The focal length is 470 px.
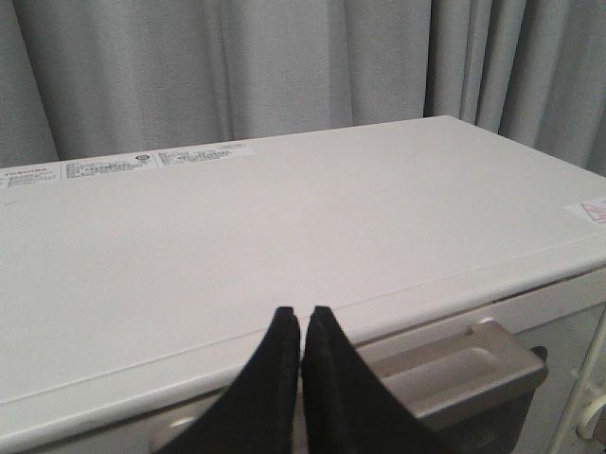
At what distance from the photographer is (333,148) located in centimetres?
32.1

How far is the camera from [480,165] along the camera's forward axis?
0.296 meters

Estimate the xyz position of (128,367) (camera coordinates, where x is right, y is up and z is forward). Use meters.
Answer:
(-0.052, -0.047, 0.139)

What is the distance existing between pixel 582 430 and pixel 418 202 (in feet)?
0.510

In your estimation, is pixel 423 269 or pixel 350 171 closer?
pixel 423 269

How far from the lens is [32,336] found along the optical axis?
0.150 metres

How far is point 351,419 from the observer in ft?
0.223

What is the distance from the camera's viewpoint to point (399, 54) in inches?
20.04

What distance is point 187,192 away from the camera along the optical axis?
25.0 centimetres

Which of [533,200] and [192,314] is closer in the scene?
[192,314]

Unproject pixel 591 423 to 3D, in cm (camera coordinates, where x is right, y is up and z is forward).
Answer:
(15.6, -11.7, 25.5)

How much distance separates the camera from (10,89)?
0.350 metres

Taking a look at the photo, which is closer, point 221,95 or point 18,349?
point 18,349

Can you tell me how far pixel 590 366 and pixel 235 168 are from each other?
216 mm

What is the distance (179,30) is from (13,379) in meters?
0.334

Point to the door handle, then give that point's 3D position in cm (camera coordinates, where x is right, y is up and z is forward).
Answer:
(454, 370), at (5.3, -5.7, 16.4)

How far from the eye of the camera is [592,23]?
59.4cm

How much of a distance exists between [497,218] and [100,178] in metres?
0.212
